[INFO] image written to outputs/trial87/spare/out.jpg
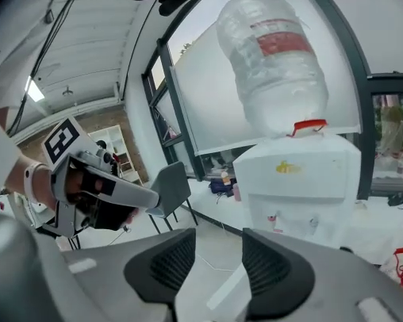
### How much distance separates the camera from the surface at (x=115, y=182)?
It's 14 centimeters away.

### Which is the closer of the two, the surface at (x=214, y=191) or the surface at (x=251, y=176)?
It looks like the surface at (x=251, y=176) is nearer.

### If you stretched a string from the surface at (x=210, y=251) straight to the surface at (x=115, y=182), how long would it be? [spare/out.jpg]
That's roughly 109 centimeters.

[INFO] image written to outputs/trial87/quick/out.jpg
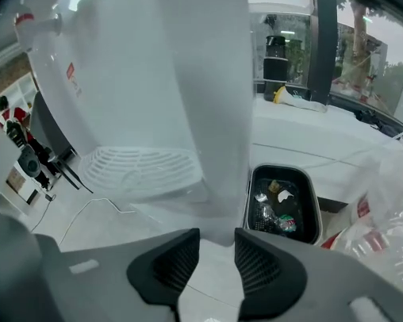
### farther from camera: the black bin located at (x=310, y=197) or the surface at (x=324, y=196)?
The surface at (x=324, y=196) sits farther back.

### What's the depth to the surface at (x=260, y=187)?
Somewhere near 38 centimeters.

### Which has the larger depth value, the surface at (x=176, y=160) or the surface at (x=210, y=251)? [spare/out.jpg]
the surface at (x=176, y=160)

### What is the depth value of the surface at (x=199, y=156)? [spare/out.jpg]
Looks like 163 centimeters.

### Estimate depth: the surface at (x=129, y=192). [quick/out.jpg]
Around 11 centimeters.

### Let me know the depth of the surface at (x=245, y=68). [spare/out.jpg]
The depth is 25 centimeters.

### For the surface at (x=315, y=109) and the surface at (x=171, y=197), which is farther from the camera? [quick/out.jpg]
the surface at (x=315, y=109)

